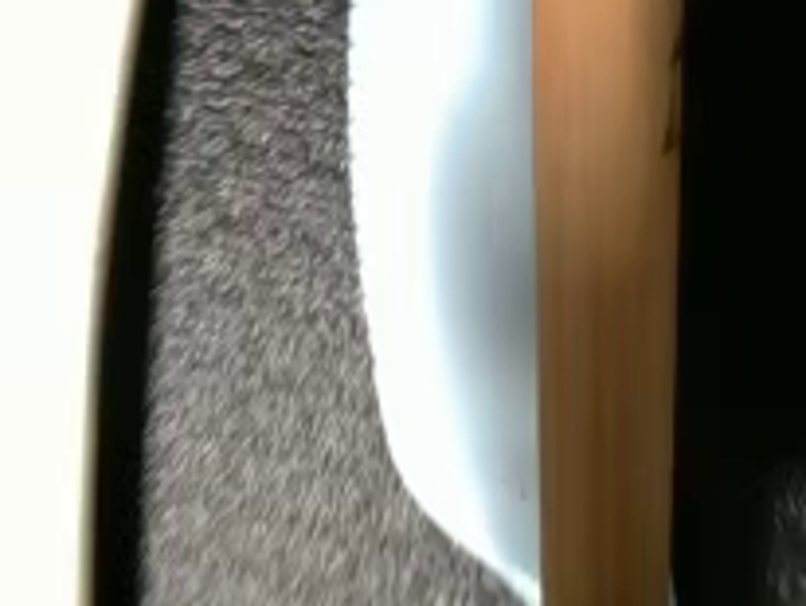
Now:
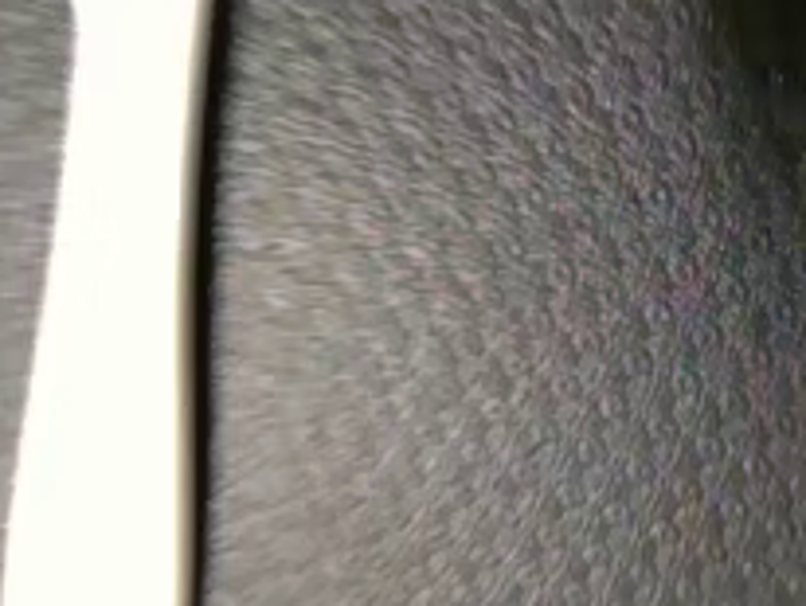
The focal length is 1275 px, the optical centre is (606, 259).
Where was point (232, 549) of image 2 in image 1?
out of view
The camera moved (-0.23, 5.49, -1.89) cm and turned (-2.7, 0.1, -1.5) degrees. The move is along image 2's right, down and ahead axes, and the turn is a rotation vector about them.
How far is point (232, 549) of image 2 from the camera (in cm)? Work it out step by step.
In image 1: out of view, so can't triangulate
Estimated depth ≈ 15.9 cm
